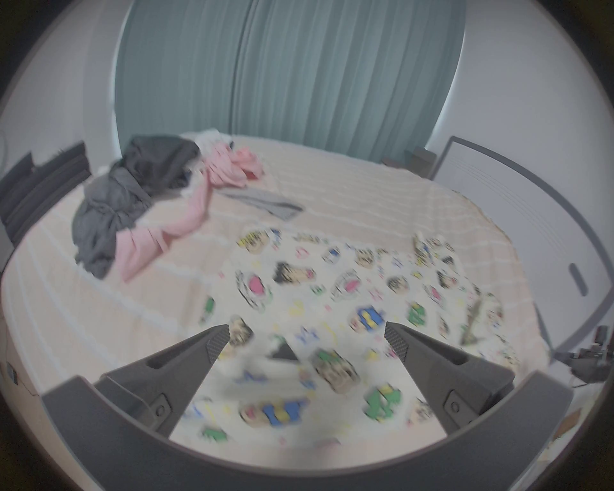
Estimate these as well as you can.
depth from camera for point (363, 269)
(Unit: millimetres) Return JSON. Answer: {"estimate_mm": 281}
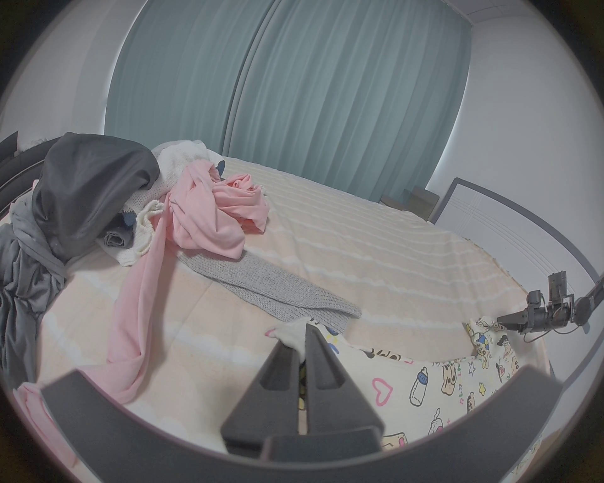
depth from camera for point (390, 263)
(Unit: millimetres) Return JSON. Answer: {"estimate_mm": 354}
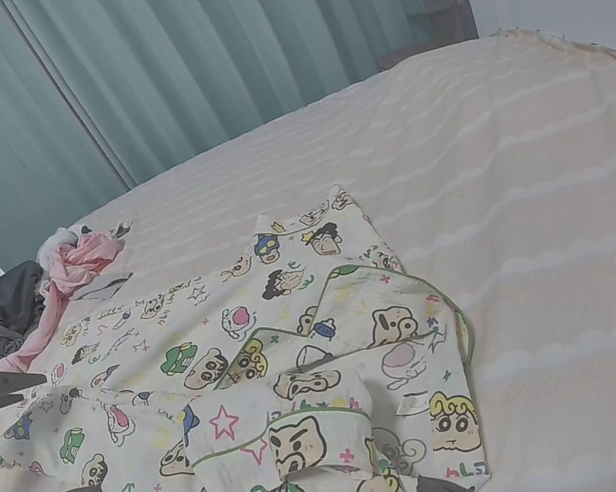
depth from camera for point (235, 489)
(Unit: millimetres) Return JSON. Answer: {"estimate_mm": 176}
